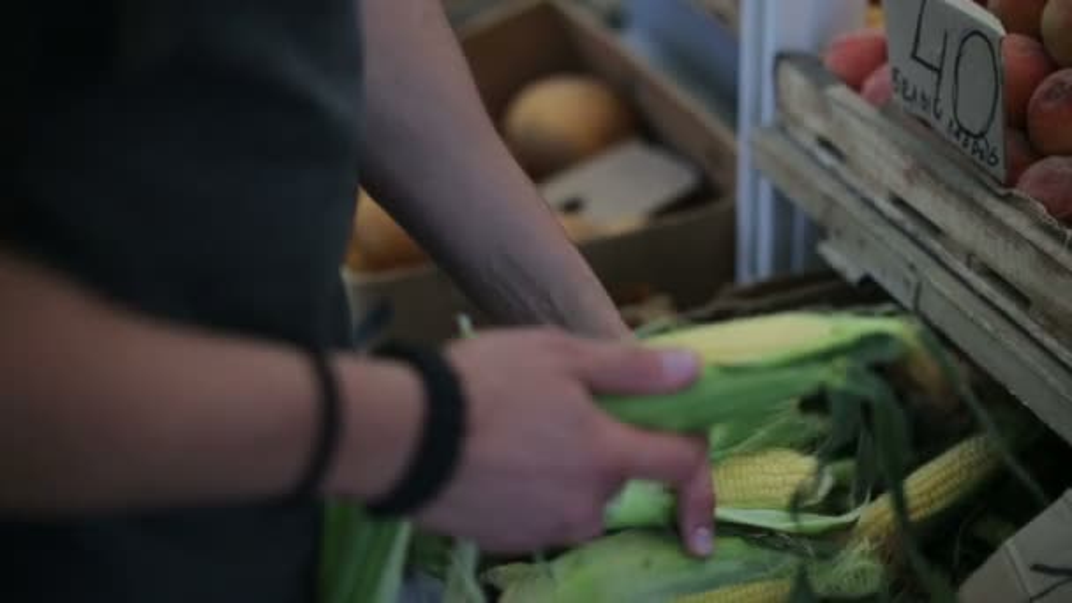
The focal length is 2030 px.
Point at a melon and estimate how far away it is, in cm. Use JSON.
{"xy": [565, 122], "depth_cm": 219.4}
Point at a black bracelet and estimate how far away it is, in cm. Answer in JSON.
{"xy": [432, 432], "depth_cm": 99.0}
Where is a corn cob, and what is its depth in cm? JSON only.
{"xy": [817, 344], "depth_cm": 110.6}
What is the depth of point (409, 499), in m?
1.001
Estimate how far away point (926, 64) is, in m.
1.377
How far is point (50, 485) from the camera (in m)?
0.959
